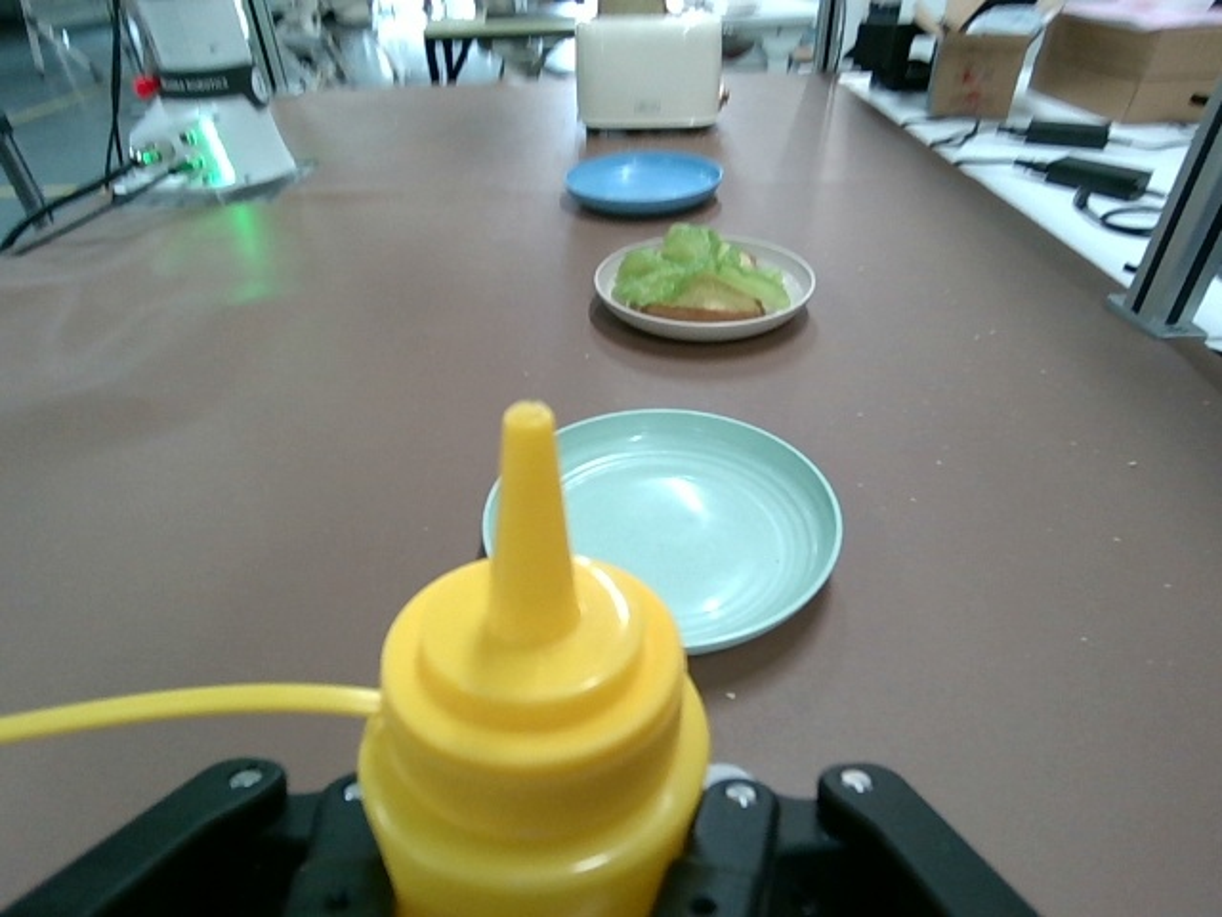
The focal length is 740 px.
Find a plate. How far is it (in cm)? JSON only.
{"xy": [694, 501], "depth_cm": 44.8}
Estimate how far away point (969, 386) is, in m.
0.559
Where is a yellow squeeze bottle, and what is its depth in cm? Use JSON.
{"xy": [531, 765], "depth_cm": 9.3}
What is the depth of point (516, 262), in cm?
77.5
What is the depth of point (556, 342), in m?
0.631
